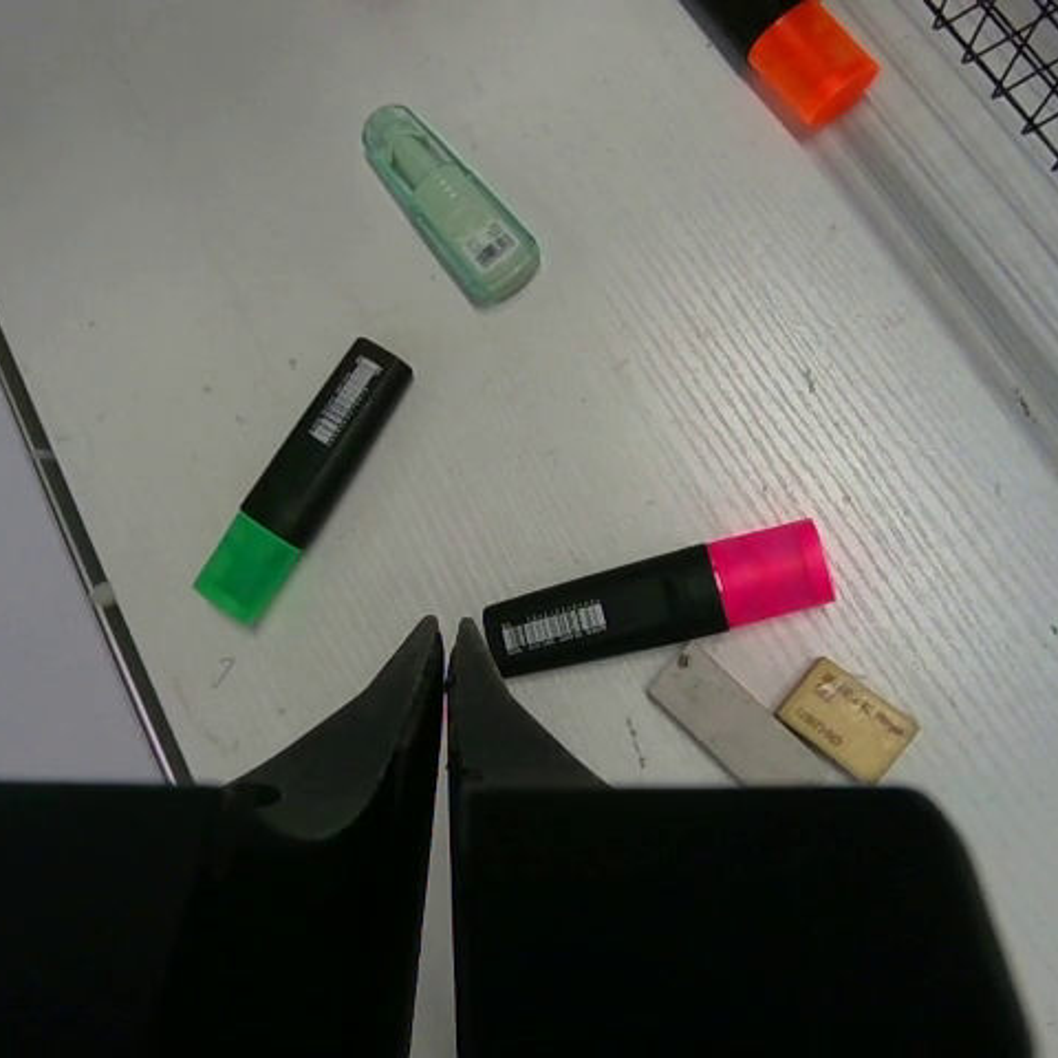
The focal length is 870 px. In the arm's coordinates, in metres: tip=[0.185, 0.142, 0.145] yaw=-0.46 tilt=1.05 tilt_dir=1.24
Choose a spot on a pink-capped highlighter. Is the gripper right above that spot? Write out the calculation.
Pink-capped highlighter: at (660, 598)
Spot straight below the gripper: (551, 654)
Error right in the picture ≈ 0.033 m
Error up in the picture ≈ 0.016 m
Picture right, in the arm's axes = (cos(yaw), sin(yaw)) = (cos(-0.46), sin(-0.46)) = (0.896, -0.444)
Picture up, in the arm's axes = (-sin(yaw), cos(yaw)) = (0.444, 0.896)
Move = error right × picture right + error up × picture up = 0.033 × (0.896, -0.444) + 0.016 × (0.444, 0.896) = (0.037, 0.000) m
New position = tip + move = (0.185, 0.142) + (0.037, 0.000) = (0.222, 0.142) m
Distance to move = √(0.037² + 0.000²) = 0.037 m
Lined up (within 0.02 m)? 0.037 ≥ 0.02, so no
